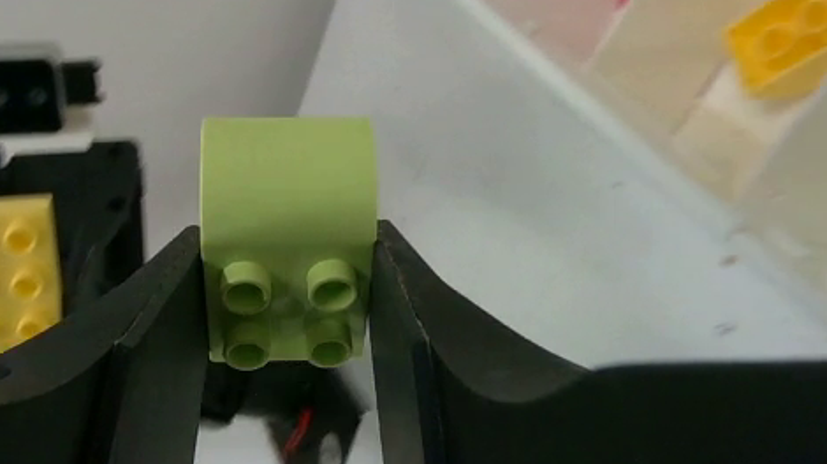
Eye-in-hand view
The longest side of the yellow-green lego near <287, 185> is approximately 48mm.
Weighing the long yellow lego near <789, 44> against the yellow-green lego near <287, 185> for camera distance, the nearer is the yellow-green lego.
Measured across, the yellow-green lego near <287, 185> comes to 31mm.
